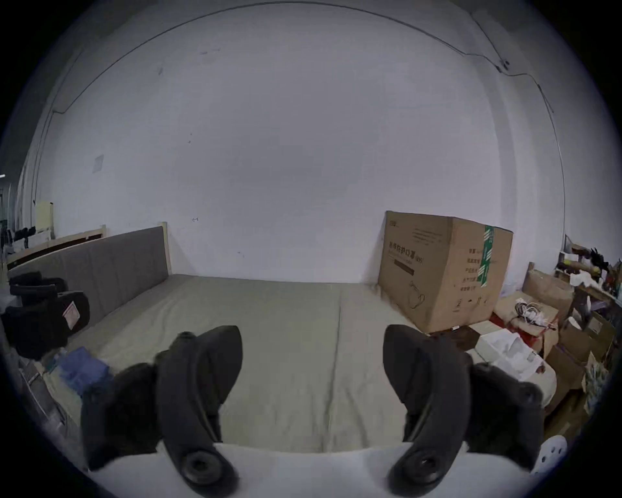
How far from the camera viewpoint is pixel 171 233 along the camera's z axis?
1063 millimetres

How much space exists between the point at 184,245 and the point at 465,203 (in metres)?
2.091

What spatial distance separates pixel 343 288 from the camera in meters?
1.108

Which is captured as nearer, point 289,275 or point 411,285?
point 411,285

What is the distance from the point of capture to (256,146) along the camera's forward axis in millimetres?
992

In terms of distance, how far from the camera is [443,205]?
3.504ft

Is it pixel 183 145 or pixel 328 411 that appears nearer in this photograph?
pixel 328 411

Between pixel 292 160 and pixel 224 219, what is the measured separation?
1.832 feet

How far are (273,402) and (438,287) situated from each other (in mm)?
692

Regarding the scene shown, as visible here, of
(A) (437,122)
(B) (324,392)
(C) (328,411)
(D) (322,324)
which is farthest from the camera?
(A) (437,122)

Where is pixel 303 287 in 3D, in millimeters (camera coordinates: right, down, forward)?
(-44, 228, 1098)

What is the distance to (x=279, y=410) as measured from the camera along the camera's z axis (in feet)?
1.072

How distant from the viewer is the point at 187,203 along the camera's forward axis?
40.65 inches

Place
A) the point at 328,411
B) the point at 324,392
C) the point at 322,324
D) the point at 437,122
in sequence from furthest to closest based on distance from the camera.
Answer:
the point at 437,122 → the point at 322,324 → the point at 324,392 → the point at 328,411

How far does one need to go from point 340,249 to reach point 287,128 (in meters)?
0.841

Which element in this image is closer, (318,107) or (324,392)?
(324,392)

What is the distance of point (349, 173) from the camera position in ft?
3.466

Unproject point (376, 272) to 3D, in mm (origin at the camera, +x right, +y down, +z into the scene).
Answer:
(453, 161, 1207)

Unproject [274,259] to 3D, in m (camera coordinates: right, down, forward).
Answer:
(-0.230, 0.066, 1.146)

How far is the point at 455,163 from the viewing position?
101.1 centimetres

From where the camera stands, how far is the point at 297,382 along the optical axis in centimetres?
42.4

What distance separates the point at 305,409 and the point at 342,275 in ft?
2.992

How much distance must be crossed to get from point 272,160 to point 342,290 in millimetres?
888
